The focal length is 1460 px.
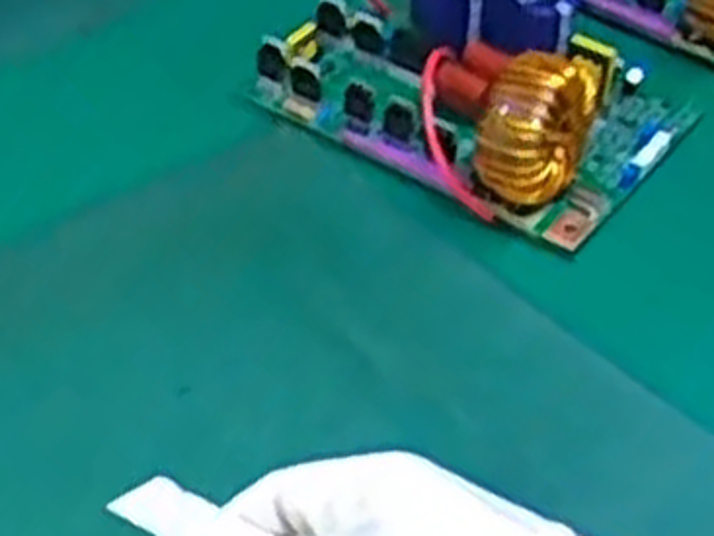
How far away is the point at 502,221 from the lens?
65.8 centimetres

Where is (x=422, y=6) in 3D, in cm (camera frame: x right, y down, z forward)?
(3.3, -13.0, 72.5)

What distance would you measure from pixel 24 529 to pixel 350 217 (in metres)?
0.212

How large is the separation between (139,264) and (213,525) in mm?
195

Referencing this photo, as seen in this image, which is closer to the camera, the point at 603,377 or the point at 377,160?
the point at 603,377

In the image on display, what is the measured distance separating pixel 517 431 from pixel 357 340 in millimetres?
80

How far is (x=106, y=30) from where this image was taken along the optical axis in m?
0.776

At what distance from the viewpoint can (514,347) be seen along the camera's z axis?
24.02 inches

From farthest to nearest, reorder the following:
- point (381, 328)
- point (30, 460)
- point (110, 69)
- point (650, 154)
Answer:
point (110, 69), point (650, 154), point (381, 328), point (30, 460)

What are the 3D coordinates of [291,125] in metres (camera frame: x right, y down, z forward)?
(-0.032, -0.069, 0.707)

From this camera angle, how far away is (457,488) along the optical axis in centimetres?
45.3

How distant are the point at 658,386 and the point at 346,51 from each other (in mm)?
251

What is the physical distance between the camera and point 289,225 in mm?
656

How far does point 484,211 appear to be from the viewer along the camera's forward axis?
0.658m

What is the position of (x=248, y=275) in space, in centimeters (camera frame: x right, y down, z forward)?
(-4.7, 0.3, 63.5)

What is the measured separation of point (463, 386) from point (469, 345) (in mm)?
23

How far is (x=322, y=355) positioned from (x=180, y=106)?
0.623ft

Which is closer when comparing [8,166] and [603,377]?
[603,377]

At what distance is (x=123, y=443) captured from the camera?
562 millimetres

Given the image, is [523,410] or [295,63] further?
[295,63]

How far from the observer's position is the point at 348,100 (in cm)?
68.8

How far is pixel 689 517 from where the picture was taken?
0.556 meters

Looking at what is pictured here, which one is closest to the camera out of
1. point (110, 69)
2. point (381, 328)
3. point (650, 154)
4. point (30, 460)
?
point (30, 460)
